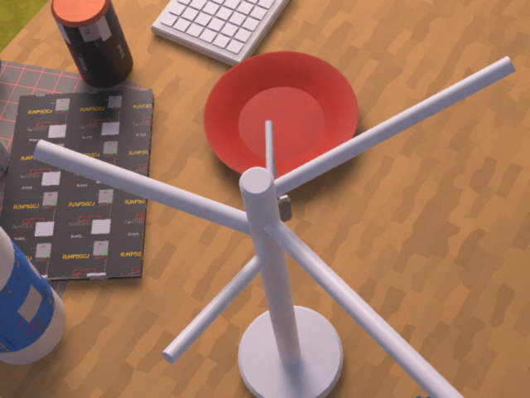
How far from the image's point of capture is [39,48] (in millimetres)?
1043

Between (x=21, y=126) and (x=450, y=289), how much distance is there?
52.1cm

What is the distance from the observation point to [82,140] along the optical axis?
958 mm

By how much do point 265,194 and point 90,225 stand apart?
0.445m

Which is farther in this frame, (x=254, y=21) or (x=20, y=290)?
(x=254, y=21)

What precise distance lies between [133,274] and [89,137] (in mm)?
184

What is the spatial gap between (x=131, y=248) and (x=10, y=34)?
1196mm

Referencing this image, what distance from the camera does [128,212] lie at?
2.983 feet

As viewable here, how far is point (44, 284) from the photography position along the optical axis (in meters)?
0.814

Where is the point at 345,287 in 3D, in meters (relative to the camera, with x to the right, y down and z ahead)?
(0.047, 0.052, 0.489)

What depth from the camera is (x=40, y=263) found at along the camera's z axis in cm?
89.0

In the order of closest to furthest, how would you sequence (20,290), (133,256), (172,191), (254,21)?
(172,191)
(20,290)
(133,256)
(254,21)

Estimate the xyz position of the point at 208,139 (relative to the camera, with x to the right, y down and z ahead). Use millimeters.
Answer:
(-63, -66, 931)

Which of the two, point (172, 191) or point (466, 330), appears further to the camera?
point (466, 330)

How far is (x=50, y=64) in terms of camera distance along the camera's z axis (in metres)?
1.029

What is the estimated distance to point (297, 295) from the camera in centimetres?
86.0

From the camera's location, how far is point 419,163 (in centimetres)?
92.0
